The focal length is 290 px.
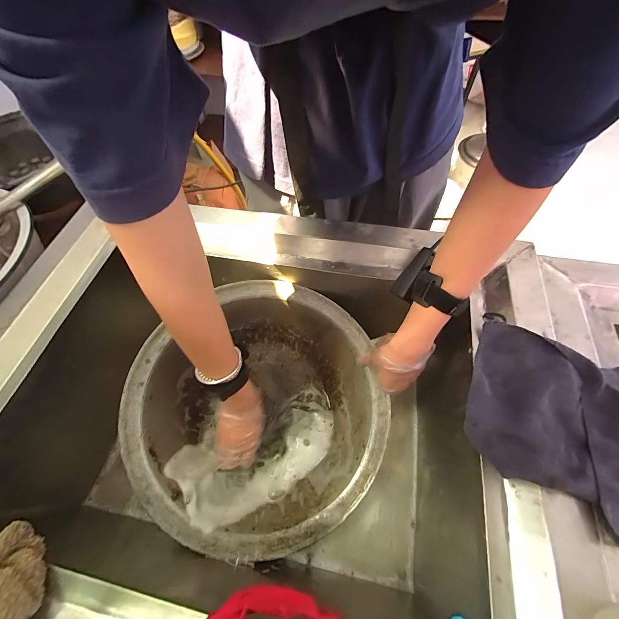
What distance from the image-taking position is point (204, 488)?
0.438m

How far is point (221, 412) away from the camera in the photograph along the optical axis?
1.402 ft

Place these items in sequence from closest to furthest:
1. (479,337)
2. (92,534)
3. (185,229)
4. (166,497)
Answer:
(185,229) → (479,337) → (166,497) → (92,534)

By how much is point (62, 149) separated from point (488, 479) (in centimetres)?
42.5

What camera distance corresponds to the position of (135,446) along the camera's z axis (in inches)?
15.55

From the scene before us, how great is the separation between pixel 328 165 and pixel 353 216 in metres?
0.146

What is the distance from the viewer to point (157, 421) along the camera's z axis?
0.430 meters

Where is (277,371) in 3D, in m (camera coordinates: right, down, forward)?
(-0.061, 0.120, 0.559)

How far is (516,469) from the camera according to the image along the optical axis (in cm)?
25.1

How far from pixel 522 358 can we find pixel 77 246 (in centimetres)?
62.0

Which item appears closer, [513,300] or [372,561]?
[513,300]

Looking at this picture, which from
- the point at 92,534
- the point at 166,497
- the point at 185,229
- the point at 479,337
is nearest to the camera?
the point at 185,229

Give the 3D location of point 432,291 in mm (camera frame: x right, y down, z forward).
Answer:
(130, -19, 307)

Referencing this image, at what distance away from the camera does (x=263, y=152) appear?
1.385 feet

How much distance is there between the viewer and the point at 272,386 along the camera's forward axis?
0.553 m

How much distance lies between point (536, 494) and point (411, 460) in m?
0.241

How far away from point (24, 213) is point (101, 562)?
56.0cm

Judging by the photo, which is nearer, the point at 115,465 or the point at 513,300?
the point at 513,300

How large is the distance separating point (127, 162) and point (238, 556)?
1.517 ft

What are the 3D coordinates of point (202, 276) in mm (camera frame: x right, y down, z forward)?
(-106, -33, 287)

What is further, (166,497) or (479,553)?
(166,497)

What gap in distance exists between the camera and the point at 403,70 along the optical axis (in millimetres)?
338

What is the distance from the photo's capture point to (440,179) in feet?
1.620
